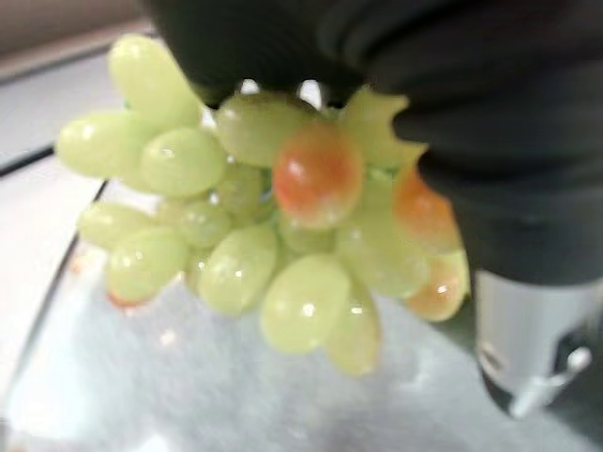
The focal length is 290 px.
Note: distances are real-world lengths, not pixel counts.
How much distance lies between pixel (106, 123) and pixel (233, 103), point to point?
Answer: 4.5 centimetres
closer to camera: pixel (448, 195) or pixel (324, 120)?
Answer: Pixel (448, 195)
Report the depth value at pixel (233, 103).
Answer: 7.9 centimetres
Tell me the distance from the viewpoint to pixel (106, 123).
Answer: 9.1 centimetres
distance pixel (280, 144) and pixel (125, 89)
Answer: 5.7 centimetres
Depth to pixel (349, 87), please.
Answer: 8.2 centimetres
